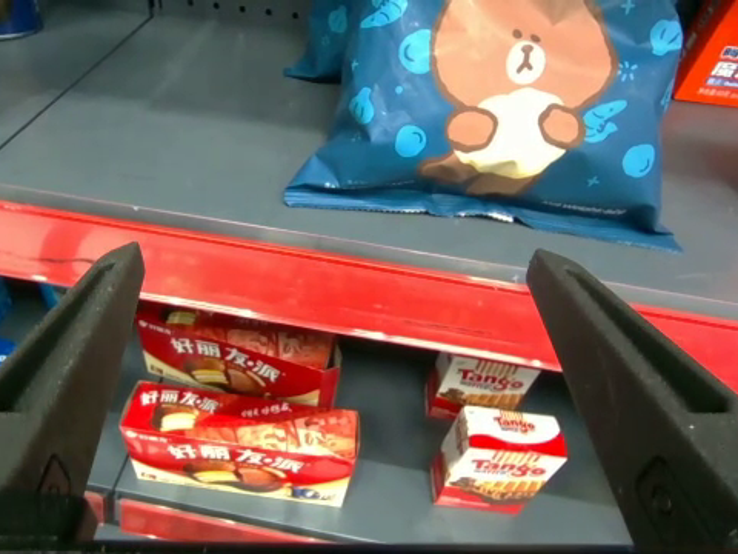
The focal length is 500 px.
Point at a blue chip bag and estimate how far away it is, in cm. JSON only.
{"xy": [317, 66], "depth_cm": 38.2}
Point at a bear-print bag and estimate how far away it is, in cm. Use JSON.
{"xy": [506, 99], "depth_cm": 24.4}
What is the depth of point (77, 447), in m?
0.09
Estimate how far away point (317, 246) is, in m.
0.27
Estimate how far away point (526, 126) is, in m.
0.25
